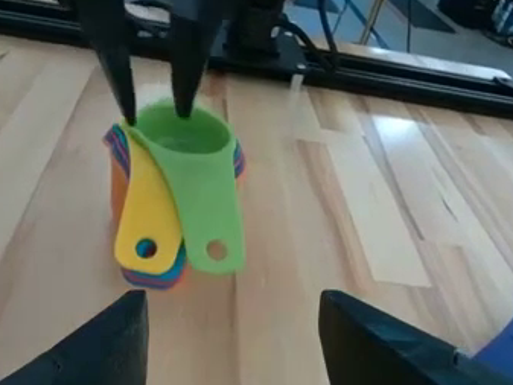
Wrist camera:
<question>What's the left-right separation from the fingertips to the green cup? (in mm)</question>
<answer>left by 12 millimetres</answer>
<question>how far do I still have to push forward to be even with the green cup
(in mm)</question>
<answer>166 millimetres</answer>
